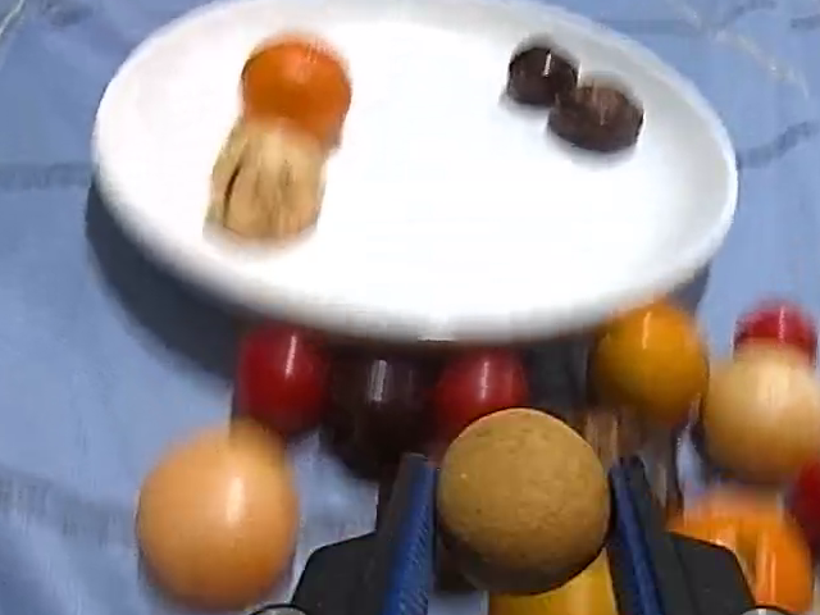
### Cropping slivers off the image's lower edge, which object is lost sooner, the round tan-brown fruit at [519, 499] or the striped pale fruit at [267, 200]?
The round tan-brown fruit.

### Which direction, right or left, is a sideways-moving arm going if it passes over the striped pale fruit at [267, 200] before the round tan-brown fruit at [519, 499]?
Right.

### In Hebrew reading order, which of the round tan-brown fruit at [519, 499] or the striped pale fruit at [267, 200] would be read first?
The round tan-brown fruit.

